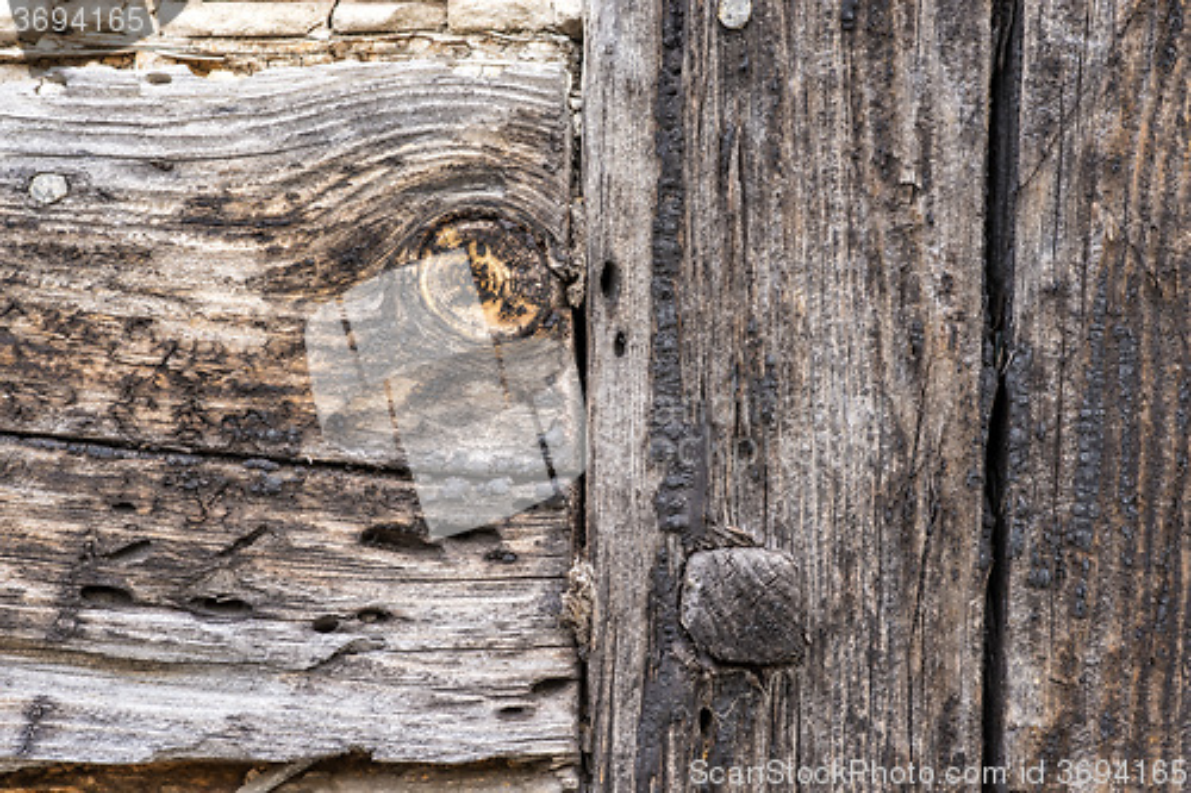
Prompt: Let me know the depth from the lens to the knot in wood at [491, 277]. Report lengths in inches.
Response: 10 inches.

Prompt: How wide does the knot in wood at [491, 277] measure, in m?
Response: 0.04 metres.

